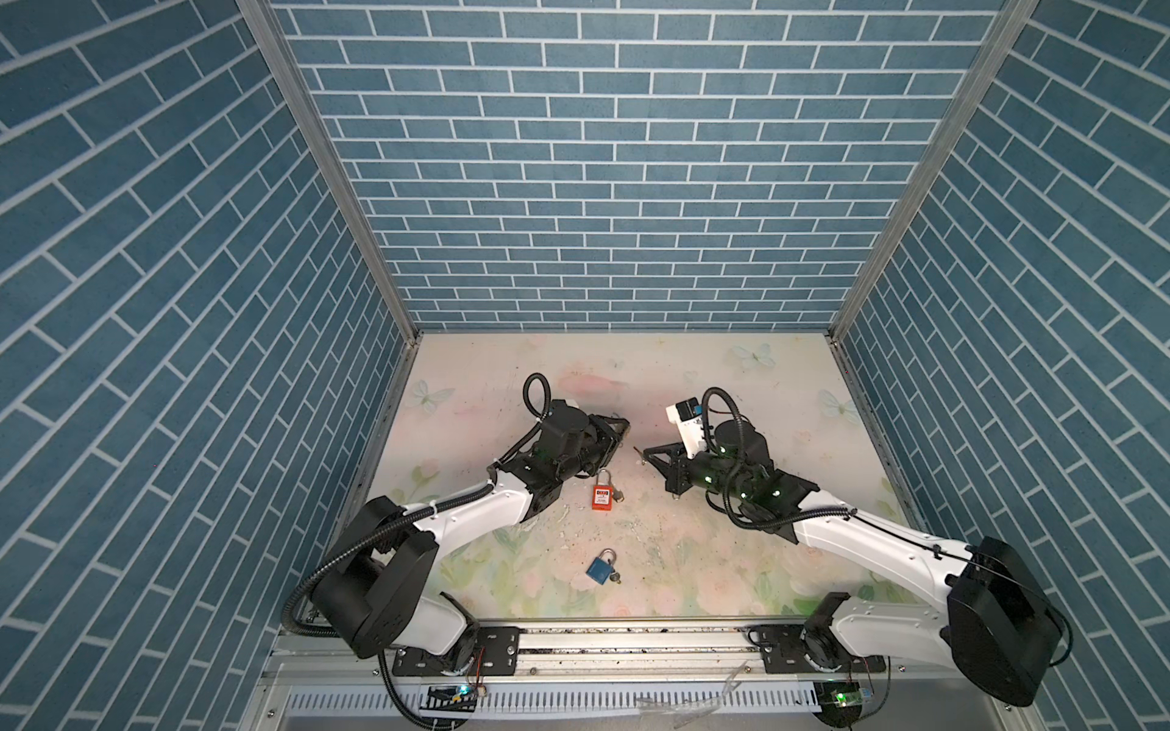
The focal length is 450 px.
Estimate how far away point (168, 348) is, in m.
0.573
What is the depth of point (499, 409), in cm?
107.4
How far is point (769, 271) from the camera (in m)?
1.128
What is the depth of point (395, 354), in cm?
121.6
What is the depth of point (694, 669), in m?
0.745
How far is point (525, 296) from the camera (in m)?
1.184
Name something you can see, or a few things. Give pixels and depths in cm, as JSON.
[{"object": "aluminium rail base", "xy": [585, 676], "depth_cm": 73.5}]
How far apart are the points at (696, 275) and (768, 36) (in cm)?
49.6
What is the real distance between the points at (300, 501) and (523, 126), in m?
0.813
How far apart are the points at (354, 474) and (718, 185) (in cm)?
102.2
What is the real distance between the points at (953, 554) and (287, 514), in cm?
97.1
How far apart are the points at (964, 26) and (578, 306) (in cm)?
90.8
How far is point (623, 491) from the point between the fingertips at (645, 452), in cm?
17.9
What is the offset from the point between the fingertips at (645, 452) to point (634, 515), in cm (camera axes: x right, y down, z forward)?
-1.2, 14.7, 10.8
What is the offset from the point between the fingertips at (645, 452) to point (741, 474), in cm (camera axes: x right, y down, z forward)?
12.1, -0.1, -17.3
